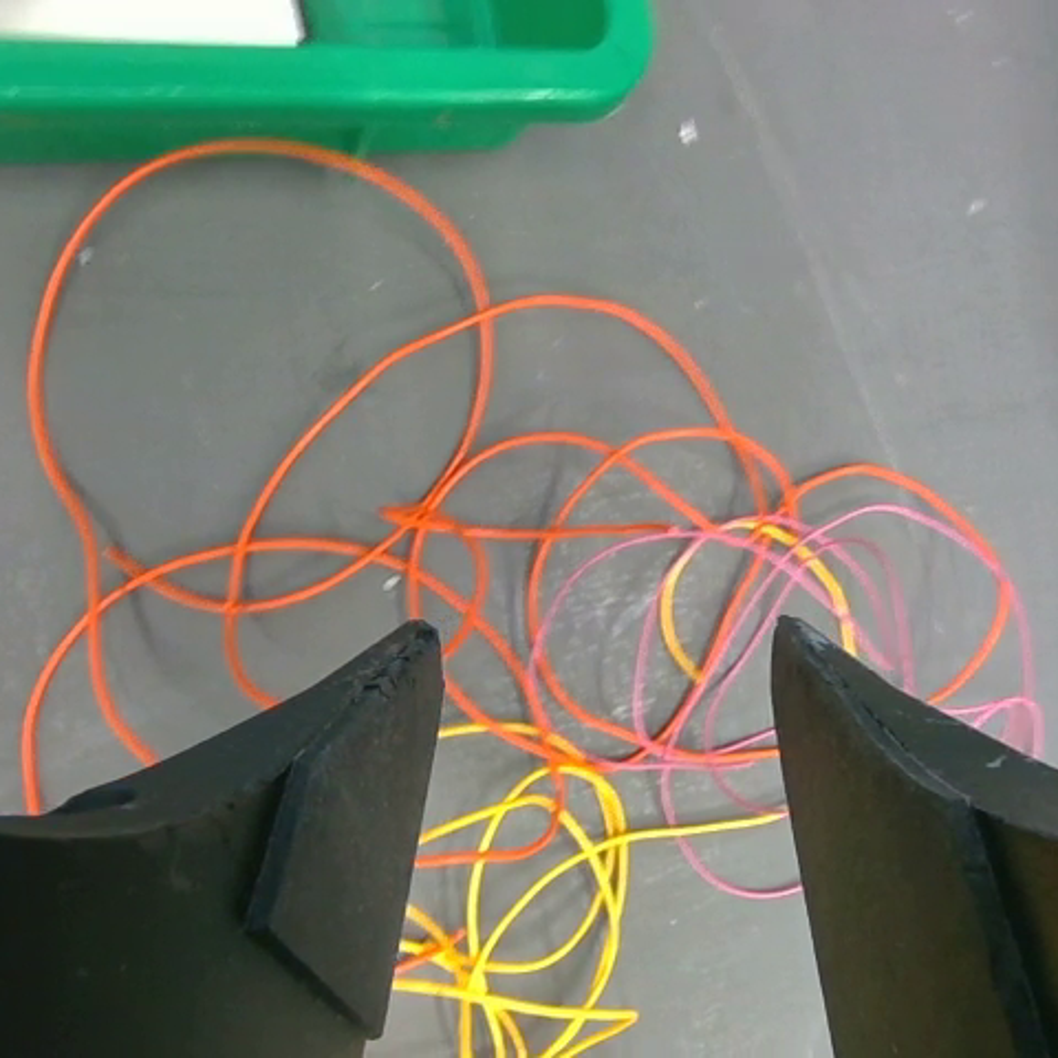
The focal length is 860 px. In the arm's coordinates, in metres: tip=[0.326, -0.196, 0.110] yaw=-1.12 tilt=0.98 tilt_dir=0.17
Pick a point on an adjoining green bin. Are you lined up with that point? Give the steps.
Adjoining green bin: pixel (389, 76)
Going straight down, the gripper lands at: (477, 618)
Error right in the picture ~ -0.034 m
Error up in the picture ~ 0.109 m
Picture right, in the arm's axes = (cos(yaw), sin(yaw)) = (cos(-1.12), sin(-1.12)) = (0.436, -0.900)
Picture up, in the arm's axes = (-sin(yaw), cos(yaw)) = (0.900, 0.436)
Move = error right * picture right + error up * picture up = -0.034 * (0.436, -0.900) + 0.109 * (0.900, 0.436) = (0.083, 0.078) m
New position = tip + move = (0.326, -0.196) + (0.083, 0.078) = (0.409, -0.118) m
Length of the move = sqrt(0.083**2 + 0.078**2) = 0.114 m
Lined up (within 0.02 m)? 0.114 >= 0.02, so no
